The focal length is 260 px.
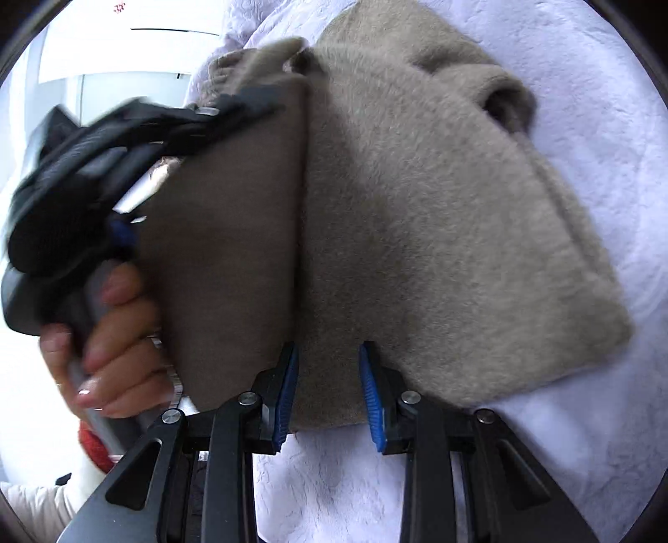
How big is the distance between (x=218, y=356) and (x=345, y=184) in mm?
113

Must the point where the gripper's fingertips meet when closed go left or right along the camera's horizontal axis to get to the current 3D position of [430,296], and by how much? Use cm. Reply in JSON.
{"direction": "right", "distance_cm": 4.4}

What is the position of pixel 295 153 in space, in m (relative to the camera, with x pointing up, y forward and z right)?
(0.075, 0.131, -0.018)

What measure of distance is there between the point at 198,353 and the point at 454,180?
0.500 feet

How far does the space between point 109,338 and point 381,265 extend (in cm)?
14.1

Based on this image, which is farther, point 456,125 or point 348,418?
point 348,418

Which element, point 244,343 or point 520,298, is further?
point 244,343

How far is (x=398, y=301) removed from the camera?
0.114 meters

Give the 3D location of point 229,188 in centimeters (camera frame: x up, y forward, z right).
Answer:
(4.8, 11.3, -4.8)

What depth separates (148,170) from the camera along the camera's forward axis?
0.089m

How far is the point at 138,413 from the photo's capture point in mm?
97

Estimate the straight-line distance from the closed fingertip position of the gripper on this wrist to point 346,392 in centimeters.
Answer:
2.1

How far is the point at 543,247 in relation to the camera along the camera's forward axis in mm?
67

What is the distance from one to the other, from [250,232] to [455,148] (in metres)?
0.107

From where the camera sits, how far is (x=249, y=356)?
4.86 inches

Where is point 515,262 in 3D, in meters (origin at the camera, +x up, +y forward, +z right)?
(0.009, 0.079, 0.073)

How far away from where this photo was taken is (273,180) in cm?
12.5

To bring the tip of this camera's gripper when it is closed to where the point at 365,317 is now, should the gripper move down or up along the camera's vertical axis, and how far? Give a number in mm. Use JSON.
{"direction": "up", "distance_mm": 21}

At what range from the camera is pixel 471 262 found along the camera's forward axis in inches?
3.66

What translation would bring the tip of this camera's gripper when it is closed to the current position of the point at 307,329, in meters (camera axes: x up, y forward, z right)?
(0.013, 0.005, -0.011)

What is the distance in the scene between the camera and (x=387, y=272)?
4.65 inches

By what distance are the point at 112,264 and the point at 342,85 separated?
0.574ft

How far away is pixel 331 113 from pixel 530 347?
0.527 feet

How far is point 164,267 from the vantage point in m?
0.110

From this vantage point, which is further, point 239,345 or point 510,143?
point 239,345
